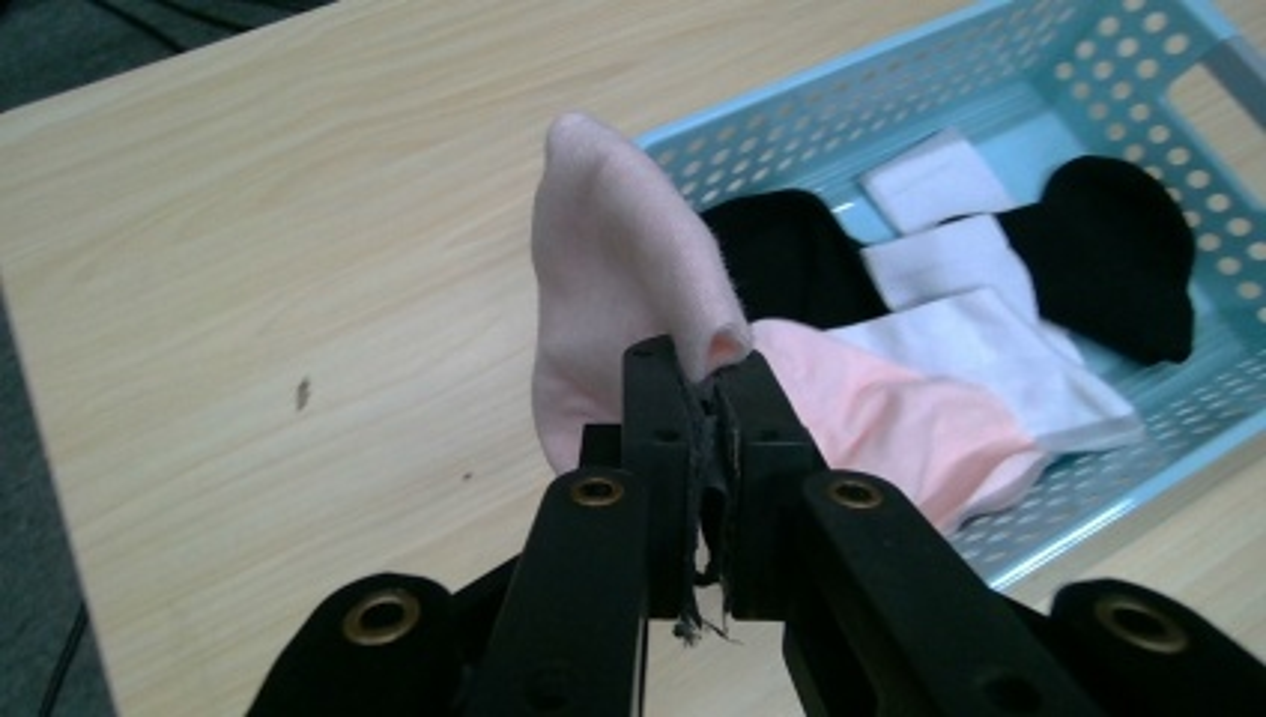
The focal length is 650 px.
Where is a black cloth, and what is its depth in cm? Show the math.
Pixel: (789, 249)
Endpoints: (765, 196), (824, 327)
Apparent size = √((824 − 765)² + (327 − 196)²) = 144 px
Actual size ≈ 7.5 cm
Depth = focal length × actual size ÷ apparent size = 650 × 7.5 ÷ 144 = 33.9 cm
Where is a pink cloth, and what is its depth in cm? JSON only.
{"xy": [625, 255], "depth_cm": 12.5}
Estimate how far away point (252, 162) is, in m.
0.344
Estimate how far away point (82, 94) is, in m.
0.350
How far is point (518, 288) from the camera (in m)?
0.331
